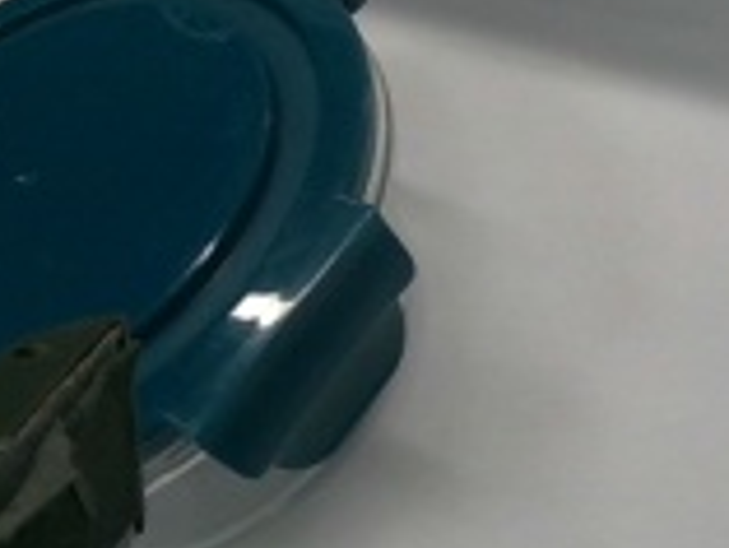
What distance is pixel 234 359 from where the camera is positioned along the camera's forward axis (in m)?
0.165

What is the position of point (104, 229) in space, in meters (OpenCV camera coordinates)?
(-0.048, -0.008, 0.193)

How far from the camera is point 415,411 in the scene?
9.03 inches

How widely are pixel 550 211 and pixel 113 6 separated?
113mm

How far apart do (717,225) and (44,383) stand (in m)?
0.181

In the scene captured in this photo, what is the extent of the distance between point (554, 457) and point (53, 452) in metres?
0.147

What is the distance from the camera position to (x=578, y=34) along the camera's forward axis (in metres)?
0.281

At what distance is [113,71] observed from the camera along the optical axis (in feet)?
0.727

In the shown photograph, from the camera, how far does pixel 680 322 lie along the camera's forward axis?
0.218 m

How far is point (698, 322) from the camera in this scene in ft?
0.710

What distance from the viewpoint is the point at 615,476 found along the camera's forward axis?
0.667 ft

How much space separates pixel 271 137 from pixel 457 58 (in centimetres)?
11.6

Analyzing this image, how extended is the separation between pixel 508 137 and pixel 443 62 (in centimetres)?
3.9

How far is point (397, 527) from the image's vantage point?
0.703ft

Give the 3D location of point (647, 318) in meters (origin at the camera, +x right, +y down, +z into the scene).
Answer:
(0.063, 0.010, 0.221)

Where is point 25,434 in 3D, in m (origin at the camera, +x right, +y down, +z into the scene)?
(-0.026, 0.012, 0.078)

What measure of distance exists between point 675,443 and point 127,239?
115mm

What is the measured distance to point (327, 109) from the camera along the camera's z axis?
7.56 inches
